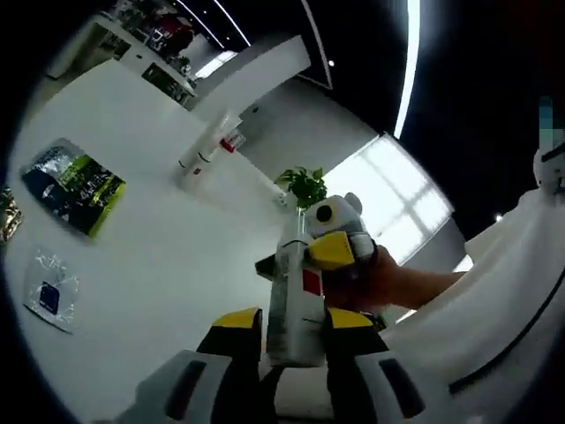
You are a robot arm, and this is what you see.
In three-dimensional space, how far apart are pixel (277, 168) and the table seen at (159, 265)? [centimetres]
288.3 cm

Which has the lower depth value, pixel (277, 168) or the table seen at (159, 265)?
the table seen at (159, 265)

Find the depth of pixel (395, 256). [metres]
2.308 m

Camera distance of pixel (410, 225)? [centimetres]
229.4 cm

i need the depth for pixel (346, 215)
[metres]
0.225 m

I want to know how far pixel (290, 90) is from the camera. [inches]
120.7 in

